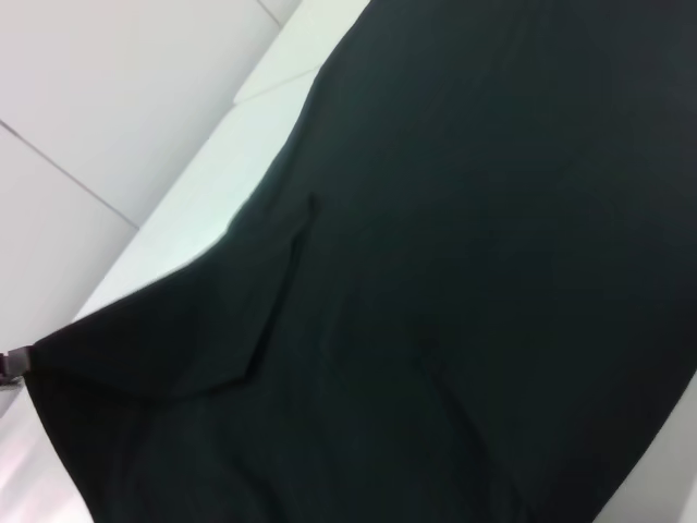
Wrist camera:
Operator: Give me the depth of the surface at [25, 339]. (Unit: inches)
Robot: 33.3 inches
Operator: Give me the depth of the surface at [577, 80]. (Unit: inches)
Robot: 15.5 inches
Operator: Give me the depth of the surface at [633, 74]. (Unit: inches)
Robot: 14.2 inches
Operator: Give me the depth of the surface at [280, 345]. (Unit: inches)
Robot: 16.8 inches
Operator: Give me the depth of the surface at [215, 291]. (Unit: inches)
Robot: 21.5 inches
